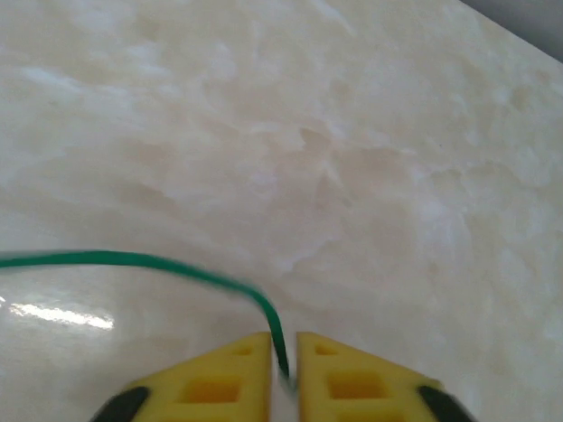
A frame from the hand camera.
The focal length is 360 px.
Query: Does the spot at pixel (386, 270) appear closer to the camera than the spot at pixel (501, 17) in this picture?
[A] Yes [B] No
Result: A
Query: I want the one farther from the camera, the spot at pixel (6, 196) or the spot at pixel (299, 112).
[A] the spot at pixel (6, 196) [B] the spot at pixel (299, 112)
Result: B
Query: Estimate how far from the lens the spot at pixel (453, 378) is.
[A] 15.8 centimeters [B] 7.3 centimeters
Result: A
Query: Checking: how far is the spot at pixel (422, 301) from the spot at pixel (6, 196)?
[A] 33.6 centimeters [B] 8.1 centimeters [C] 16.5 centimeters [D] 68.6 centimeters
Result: C
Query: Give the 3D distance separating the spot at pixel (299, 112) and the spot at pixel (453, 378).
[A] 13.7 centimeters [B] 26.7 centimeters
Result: A
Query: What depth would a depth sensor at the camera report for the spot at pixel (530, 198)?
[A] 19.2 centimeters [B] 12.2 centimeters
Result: A
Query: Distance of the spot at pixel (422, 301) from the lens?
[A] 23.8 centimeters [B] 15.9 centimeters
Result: B
